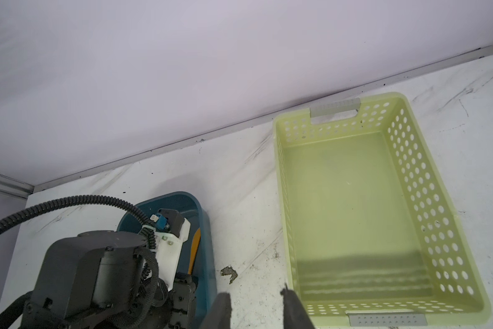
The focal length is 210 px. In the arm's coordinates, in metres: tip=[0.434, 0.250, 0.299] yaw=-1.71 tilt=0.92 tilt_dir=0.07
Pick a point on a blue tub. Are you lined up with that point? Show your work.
Blue tub: at (207, 259)
Where the gripper would land, going straight down: (297, 287)
Error right in the image ≈ -0.129 m
Error up in the image ≈ 0.040 m
Image right, in the arm's axes = (cos(yaw), sin(yaw)) = (cos(-1.71), sin(-1.71)) = (-0.139, -0.990)
Image up, in the arm's axes = (-sin(yaw), cos(yaw)) = (0.990, -0.139)
Move = error right · image right + error up · image up = -0.129 · (-0.139, -0.990) + 0.040 · (0.990, -0.139) = (0.058, 0.122) m
Target = tip + move = (0.434, 0.250) + (0.058, 0.122) = (0.492, 0.372) m
Distance to move = √(0.058² + 0.122²) = 0.135 m
Lined up (within 0.02 m)? 0.135 ≥ 0.02, so no
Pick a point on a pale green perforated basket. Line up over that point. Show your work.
Pale green perforated basket: at (362, 211)
Where the gripper would land, going straight down: (297, 287)
Error right in the image ≈ 0.120 m
Error up in the image ≈ 0.109 m
Image right, in the arm's axes = (cos(yaw), sin(yaw)) = (cos(-1.71), sin(-1.71)) = (-0.139, -0.990)
Image up, in the arm's axes = (-sin(yaw), cos(yaw)) = (0.990, -0.139)
Move = error right · image right + error up · image up = 0.120 · (-0.139, -0.990) + 0.109 · (0.990, -0.139) = (0.091, -0.134) m
Target = tip + move = (0.434, 0.250) + (0.091, -0.134) = (0.525, 0.116) m
Distance to move = √(0.091² + (-0.134)²) = 0.162 m
Lined up already (within 0.02 m)? 0.162 ≥ 0.02, so no
